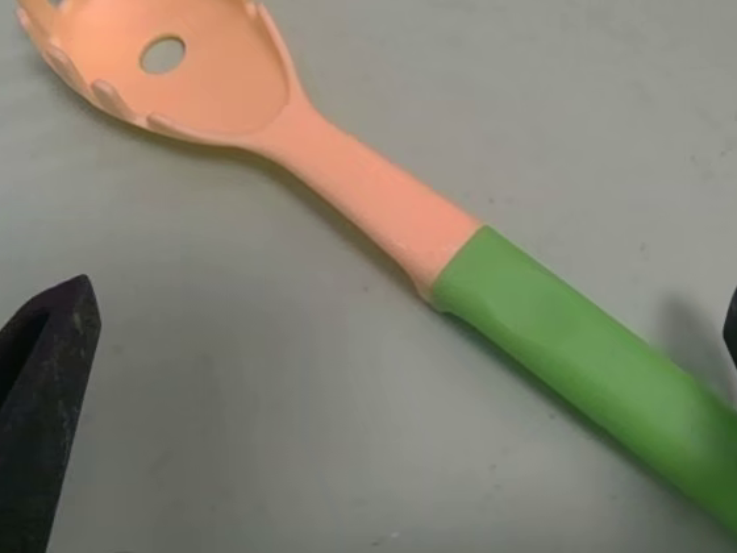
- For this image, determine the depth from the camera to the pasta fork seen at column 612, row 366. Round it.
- 13cm
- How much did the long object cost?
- I can't tell its price from a photo.
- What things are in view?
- A pasta fork with a peach-orange head and a green handle on a plain grey surface, with parts of dark gripper fingers at the left and right edges.
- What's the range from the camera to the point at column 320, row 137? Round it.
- 15cm
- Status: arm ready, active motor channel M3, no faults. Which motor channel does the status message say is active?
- The active motor channel is M3.
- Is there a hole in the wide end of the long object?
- Yes, there is.
